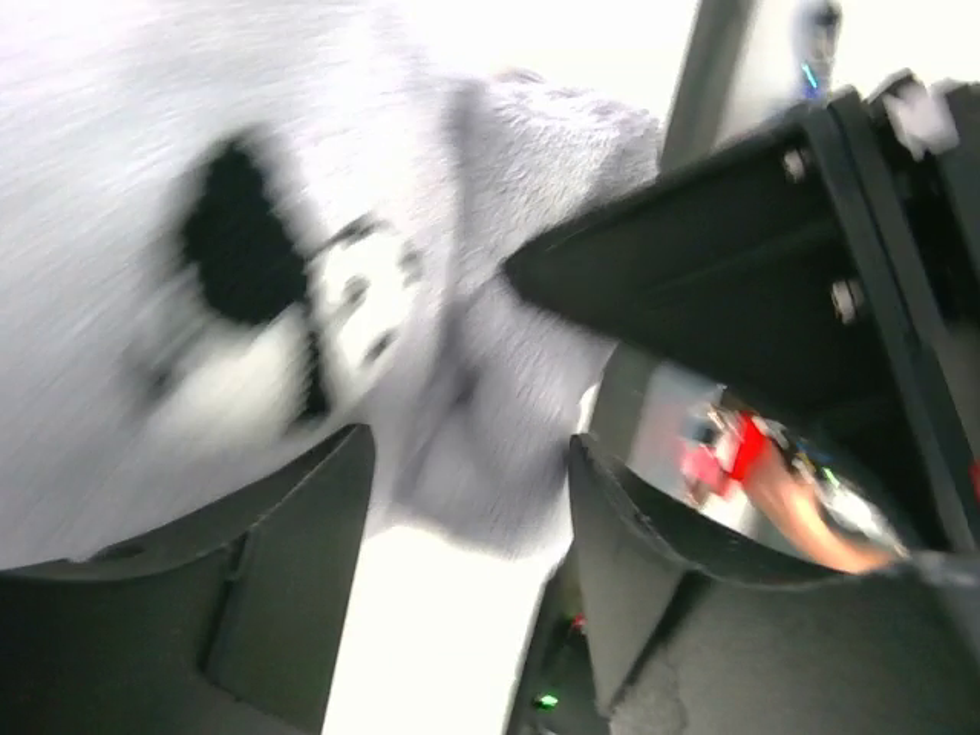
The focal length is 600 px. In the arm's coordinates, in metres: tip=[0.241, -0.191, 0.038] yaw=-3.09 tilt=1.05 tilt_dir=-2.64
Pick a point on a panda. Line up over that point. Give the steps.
Panda: at (264, 336)
Spot straight below the gripper: (386, 412)
Error right in the image ≈ -0.034 m
Error up in the image ≈ 0.037 m
Image right, in the arm's axes = (cos(yaw), sin(yaw)) = (cos(-3.09), sin(-3.09)) = (-0.999, -0.052)
Image up, in the arm's axes = (-sin(yaw), cos(yaw)) = (0.052, -0.999)
Move = error right × image right + error up × image up = -0.034 × (-0.999, -0.052) + 0.037 × (0.052, -0.999) = (0.036, -0.035) m
Target = tip + move = (0.241, -0.191) + (0.036, -0.035) = (0.277, -0.226) m
Distance to move = √(0.036² + (-0.035)²) = 0.050 m
Already lined up (within 0.02 m)? 0.050 ≥ 0.02, so no
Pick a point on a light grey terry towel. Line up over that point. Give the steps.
Light grey terry towel: at (192, 333)
Spot straight below the gripper: (386, 412)
Error right in the image ≈ -0.049 m
Error up in the image ≈ 0.043 m
Image right, in the arm's axes = (cos(yaw), sin(yaw)) = (cos(-3.09), sin(-3.09)) = (-0.999, -0.052)
Image up, in the arm's axes = (-sin(yaw), cos(yaw)) = (0.052, -0.999)
Move = error right × image right + error up × image up = -0.049 × (-0.999, -0.052) + 0.043 × (0.052, -0.999) = (0.051, -0.040) m
Target = tip + move = (0.241, -0.191) + (0.051, -0.040) = (0.292, -0.231) m
Distance to move = √(0.051² + (-0.040)²) = 0.065 m
Already lined up (within 0.02 m)? 0.065 ≥ 0.02, so no
